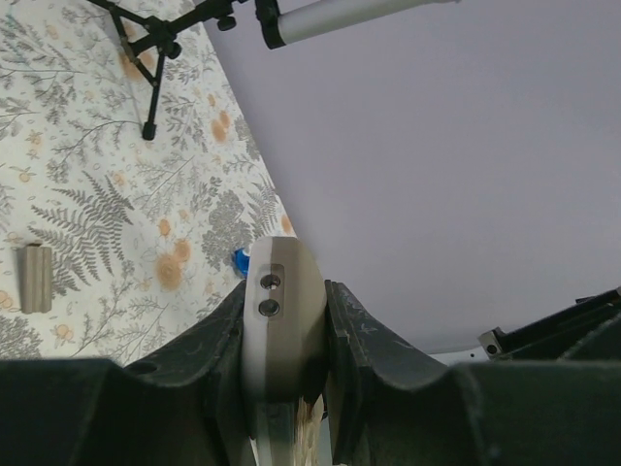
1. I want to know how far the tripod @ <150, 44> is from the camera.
50.2 cm.
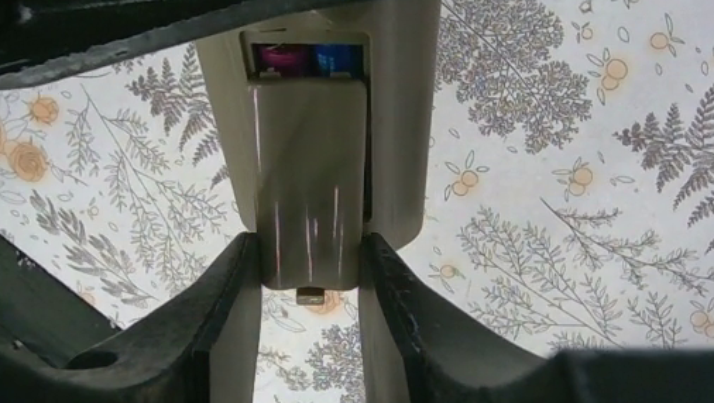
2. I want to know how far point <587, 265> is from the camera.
36.0 cm.
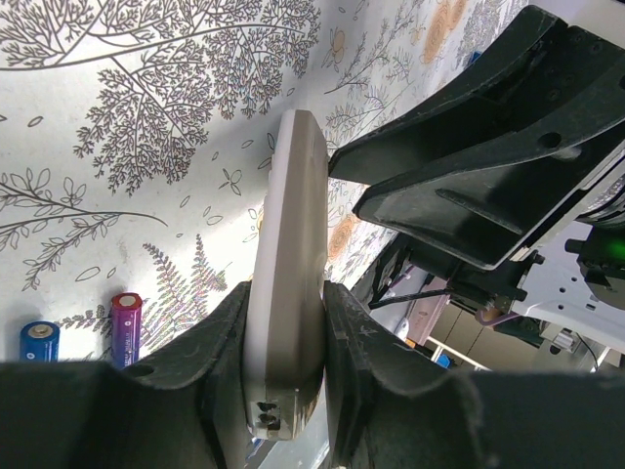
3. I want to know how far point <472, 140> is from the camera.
21.0 cm.
